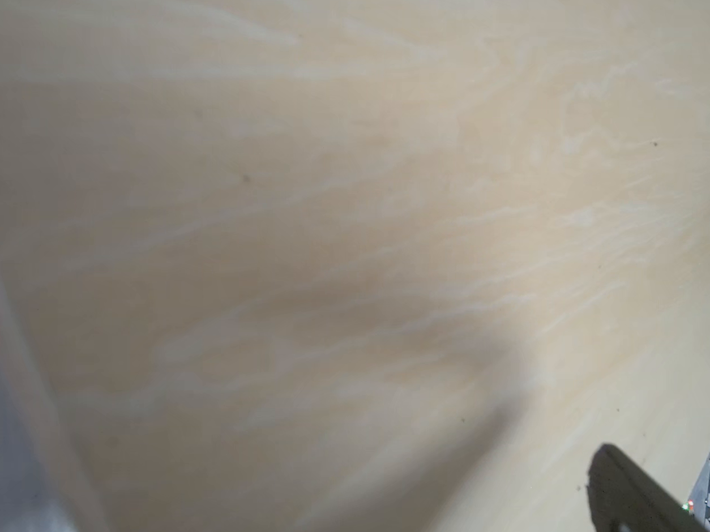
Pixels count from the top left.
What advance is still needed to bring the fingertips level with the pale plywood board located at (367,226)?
0.3 in

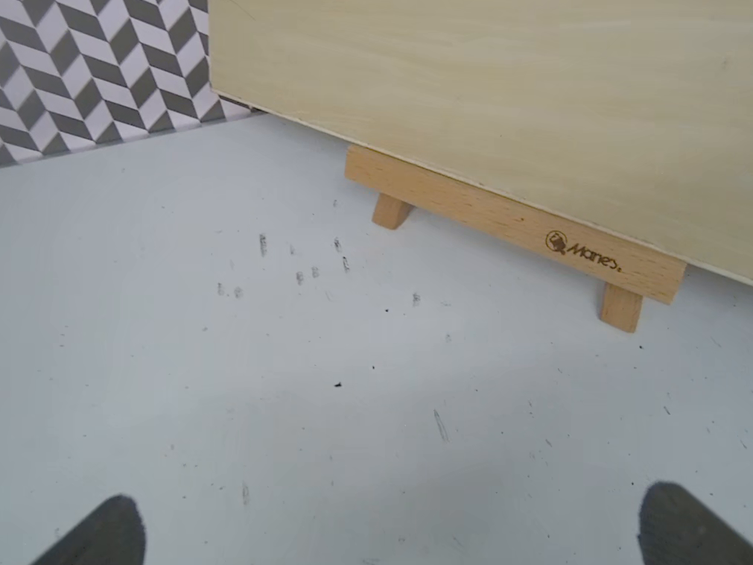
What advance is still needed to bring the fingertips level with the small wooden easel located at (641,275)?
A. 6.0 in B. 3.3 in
A

